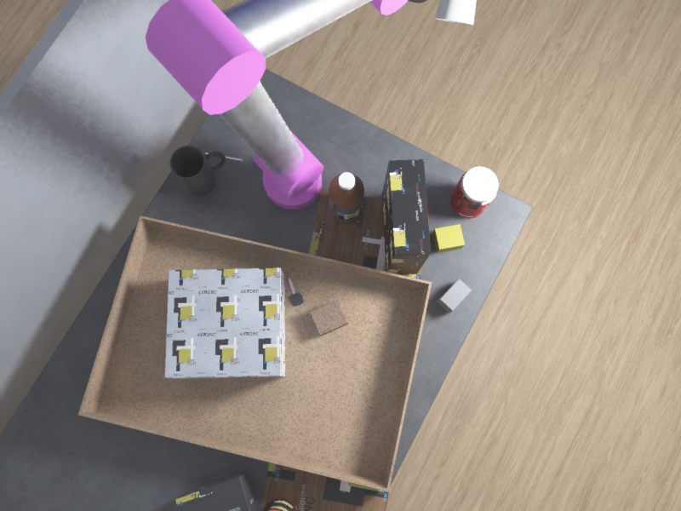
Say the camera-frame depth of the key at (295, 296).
1.26 m.
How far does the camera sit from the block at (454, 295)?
1.23 m.
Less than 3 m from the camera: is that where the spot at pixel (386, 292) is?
Yep.
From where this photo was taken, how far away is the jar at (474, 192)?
1.19 m.
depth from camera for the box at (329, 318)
1.23 m.
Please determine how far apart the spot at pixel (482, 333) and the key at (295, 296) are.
0.93 m.
